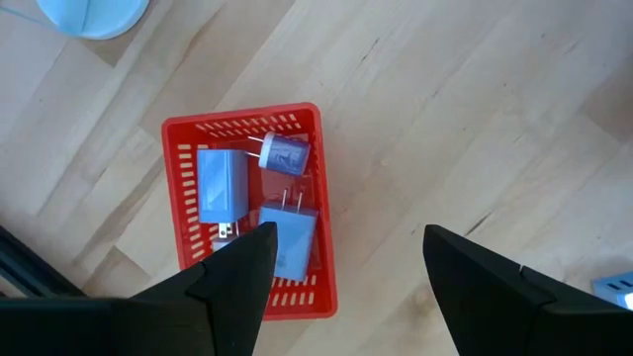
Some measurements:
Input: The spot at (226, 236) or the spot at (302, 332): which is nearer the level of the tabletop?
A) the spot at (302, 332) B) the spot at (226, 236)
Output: A
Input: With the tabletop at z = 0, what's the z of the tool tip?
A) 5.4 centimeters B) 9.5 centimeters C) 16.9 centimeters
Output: C
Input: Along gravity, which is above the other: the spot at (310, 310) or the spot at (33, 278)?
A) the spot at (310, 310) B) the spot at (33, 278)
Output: A
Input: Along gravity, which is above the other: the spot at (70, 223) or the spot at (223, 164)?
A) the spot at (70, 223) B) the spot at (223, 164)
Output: B
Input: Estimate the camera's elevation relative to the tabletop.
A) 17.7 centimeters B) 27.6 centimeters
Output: B
